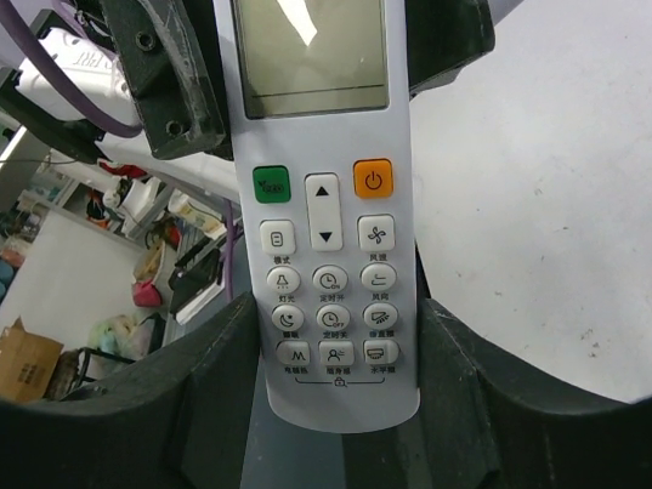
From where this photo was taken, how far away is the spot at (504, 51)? 0.573 m
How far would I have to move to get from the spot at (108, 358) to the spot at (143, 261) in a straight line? 0.875 m
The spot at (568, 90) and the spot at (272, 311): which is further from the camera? the spot at (568, 90)
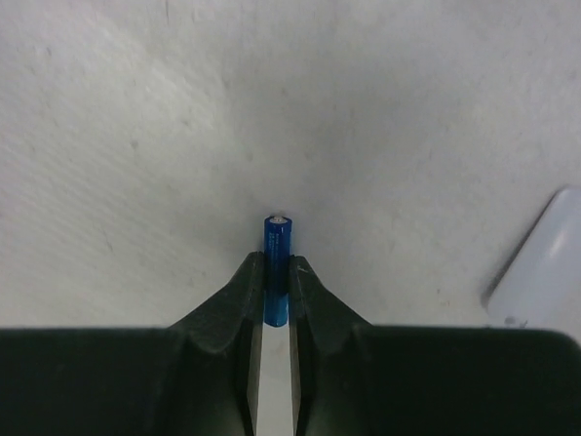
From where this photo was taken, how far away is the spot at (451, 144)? 0.133 m
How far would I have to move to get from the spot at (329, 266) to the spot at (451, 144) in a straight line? 0.065 m
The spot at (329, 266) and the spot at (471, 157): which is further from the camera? the spot at (329, 266)
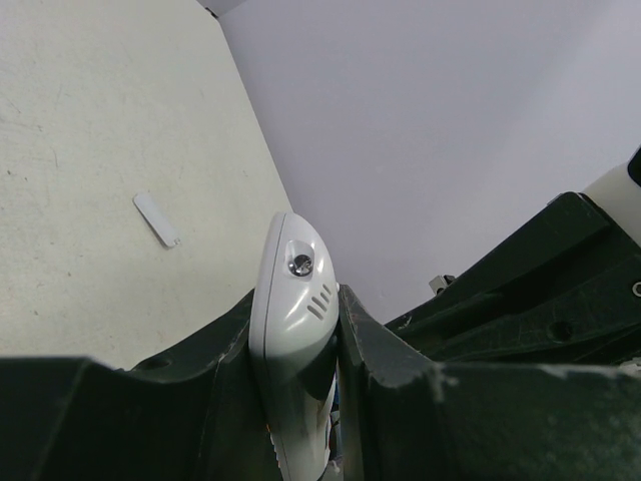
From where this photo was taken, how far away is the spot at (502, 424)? 0.030 m
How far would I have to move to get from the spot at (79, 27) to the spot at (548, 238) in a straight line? 0.473 m
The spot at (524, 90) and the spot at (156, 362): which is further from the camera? the spot at (524, 90)
